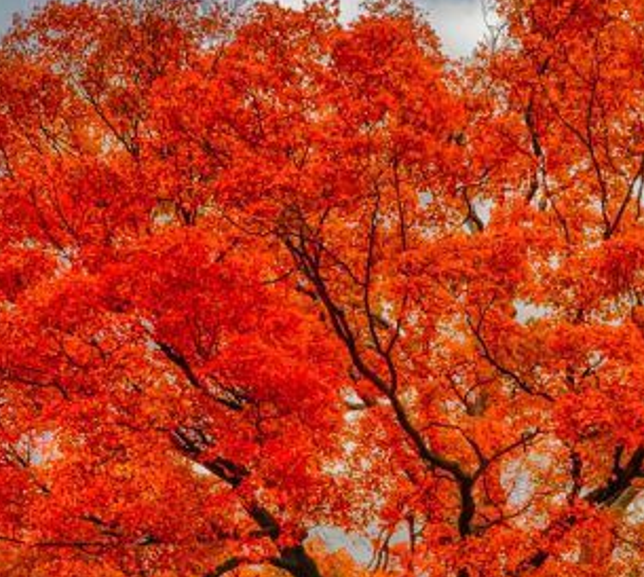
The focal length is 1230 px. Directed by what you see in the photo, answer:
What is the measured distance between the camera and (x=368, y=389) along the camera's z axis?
65.7ft

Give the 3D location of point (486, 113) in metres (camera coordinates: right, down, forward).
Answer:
(2.87, -3.03, 21.50)

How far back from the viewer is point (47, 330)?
17772 mm

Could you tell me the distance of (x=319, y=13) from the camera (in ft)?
59.9

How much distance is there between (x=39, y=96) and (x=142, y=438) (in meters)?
7.96

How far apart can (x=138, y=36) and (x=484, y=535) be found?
1033 cm

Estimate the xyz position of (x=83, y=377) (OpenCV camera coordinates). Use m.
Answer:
(-3.42, 1.30, 18.11)

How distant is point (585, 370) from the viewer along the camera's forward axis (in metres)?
17.6

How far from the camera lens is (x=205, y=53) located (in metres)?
20.3

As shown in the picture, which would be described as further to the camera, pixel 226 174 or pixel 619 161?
pixel 619 161

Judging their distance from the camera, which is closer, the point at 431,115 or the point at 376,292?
the point at 431,115

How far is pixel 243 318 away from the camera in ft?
58.8

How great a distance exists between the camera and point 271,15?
18.5 meters

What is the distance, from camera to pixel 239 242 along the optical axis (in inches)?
761

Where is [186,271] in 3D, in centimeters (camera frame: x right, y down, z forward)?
(-188, -22, 1768)

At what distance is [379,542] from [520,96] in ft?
26.4

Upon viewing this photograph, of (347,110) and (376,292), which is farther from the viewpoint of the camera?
(376,292)

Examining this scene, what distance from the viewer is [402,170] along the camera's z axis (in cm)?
1730

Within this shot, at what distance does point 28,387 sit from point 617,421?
891 cm

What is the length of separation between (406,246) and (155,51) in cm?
618

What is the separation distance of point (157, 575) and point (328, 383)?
12.8 feet
